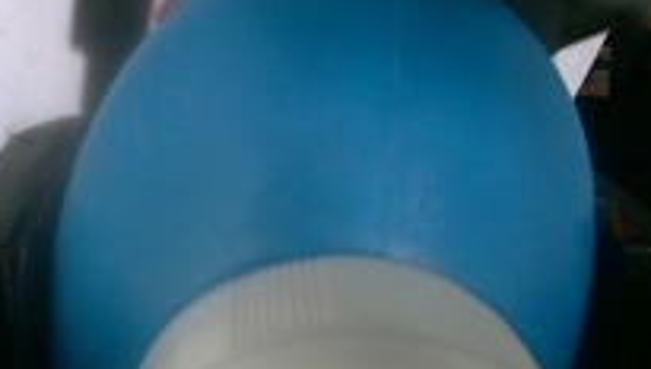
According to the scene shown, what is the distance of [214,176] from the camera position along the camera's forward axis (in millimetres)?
69

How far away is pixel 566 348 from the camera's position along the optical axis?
0.265 feet

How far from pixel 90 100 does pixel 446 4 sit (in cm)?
28.2

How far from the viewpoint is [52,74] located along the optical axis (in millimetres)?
322

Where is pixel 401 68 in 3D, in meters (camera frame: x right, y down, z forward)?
(0.008, -0.012, 0.073)

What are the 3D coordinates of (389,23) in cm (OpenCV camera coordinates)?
(0.7, -1.7, 7.5)

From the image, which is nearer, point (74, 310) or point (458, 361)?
point (458, 361)

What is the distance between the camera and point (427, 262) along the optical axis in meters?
0.069

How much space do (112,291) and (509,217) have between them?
4.2 centimetres

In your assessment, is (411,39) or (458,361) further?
(411,39)

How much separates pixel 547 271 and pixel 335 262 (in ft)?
0.087

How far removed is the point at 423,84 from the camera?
0.241 feet

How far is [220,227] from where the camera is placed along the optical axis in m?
0.068

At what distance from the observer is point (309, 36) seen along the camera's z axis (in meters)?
0.073

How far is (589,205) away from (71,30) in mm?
287

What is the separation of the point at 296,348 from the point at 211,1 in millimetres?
42

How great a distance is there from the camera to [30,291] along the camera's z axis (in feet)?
0.247

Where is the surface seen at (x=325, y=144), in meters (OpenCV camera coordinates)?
(0.000, -0.004, 0.069)

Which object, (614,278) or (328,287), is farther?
(614,278)

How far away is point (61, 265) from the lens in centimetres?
7.7
